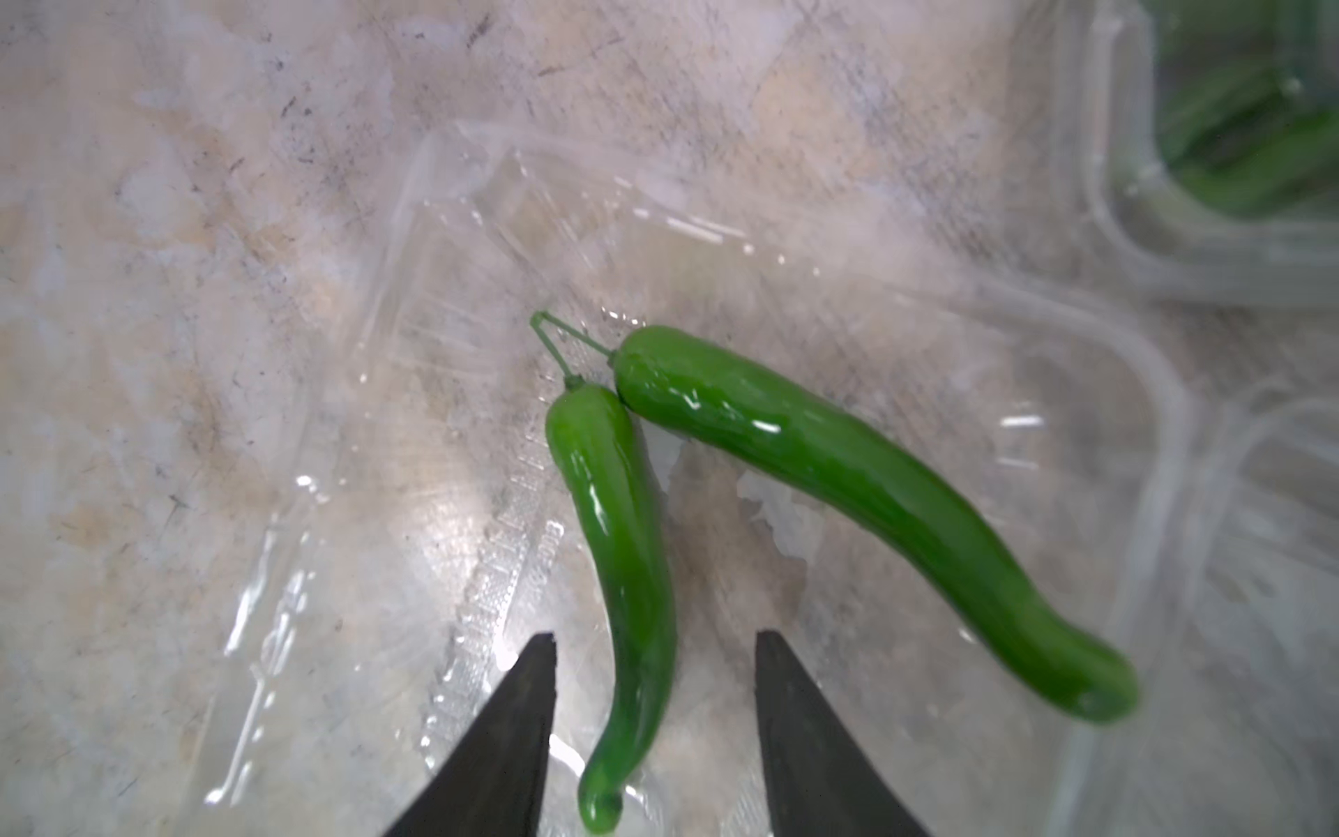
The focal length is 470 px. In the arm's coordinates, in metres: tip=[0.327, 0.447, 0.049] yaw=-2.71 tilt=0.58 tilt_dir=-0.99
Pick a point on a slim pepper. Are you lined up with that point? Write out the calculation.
Slim pepper: pixel (625, 522)
Where the gripper would land: (657, 662)
Error right in the picture: about -0.006 m
Error up in the picture: about 0.027 m
Picture right, in the arm's axes = (cos(yaw), sin(yaw)) = (cos(-2.71), sin(-2.71)) = (-0.908, -0.418)
Picture up, in the arm's axes = (-sin(yaw), cos(yaw)) = (0.418, -0.908)
Move = error right * picture right + error up * picture up = -0.006 * (-0.908, -0.418) + 0.027 * (0.418, -0.908) = (0.017, -0.022) m
Goal = tip + move = (0.327, 0.447) + (0.017, -0.022) = (0.344, 0.425) m
Length of the move = sqrt(0.017^2 + (-0.022)^2) = 0.028 m
Lined up (within 0.02 m)? 0.028 >= 0.02, so no
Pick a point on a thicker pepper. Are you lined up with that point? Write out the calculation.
Thicker pepper: pixel (856, 463)
Where the gripper would land: (657, 662)
Error right in the picture: about 0.037 m
Error up in the picture: about 0.039 m
Picture right, in the arm's axes = (cos(yaw), sin(yaw)) = (cos(-2.71), sin(-2.71)) = (-0.908, -0.418)
Picture up, in the arm's axes = (-sin(yaw), cos(yaw)) = (0.418, -0.908)
Move = error right * picture right + error up * picture up = 0.037 * (-0.908, -0.418) + 0.039 * (0.418, -0.908) = (-0.017, -0.051) m
Goal = tip + move = (0.327, 0.447) + (-0.017, -0.051) = (0.310, 0.396) m
Length of the move = sqrt((-0.017)^2 + (-0.051)^2) = 0.054 m
Lined up (within 0.02 m)? 0.054 >= 0.02, so no
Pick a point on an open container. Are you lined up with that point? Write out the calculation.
Open container: pixel (465, 239)
Where the gripper would land: (657, 662)
Error right in the picture: about -0.060 m
Error up in the picture: about 0.098 m
Picture right, in the arm's axes = (cos(yaw), sin(yaw)) = (cos(-2.71), sin(-2.71)) = (-0.908, -0.418)
Picture up, in the arm's axes = (-sin(yaw), cos(yaw)) = (0.418, -0.908)
Move = error right * picture right + error up * picture up = -0.060 * (-0.908, -0.418) + 0.098 * (0.418, -0.908) = (0.095, -0.064) m
Goal = tip + move = (0.327, 0.447) + (0.095, -0.064) = (0.422, 0.383) m
Length of the move = sqrt(0.095^2 + (-0.064)^2) = 0.115 m
Lined up (within 0.02 m)? 0.115 >= 0.02, so no
